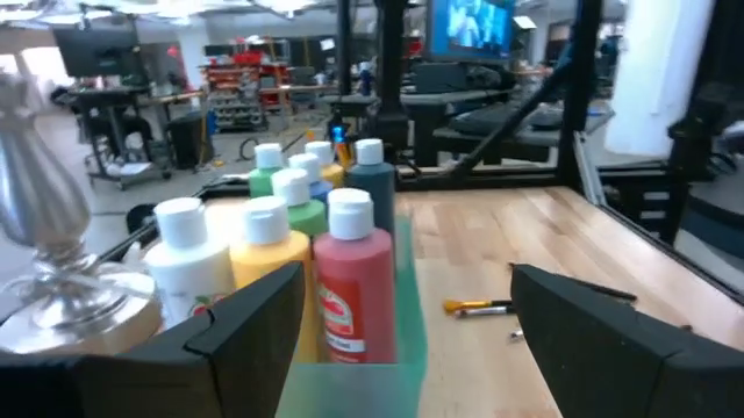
Give me the fingertip distance to the blue bottle at (370, 175). [cm] No need to be exact.
about 30 cm

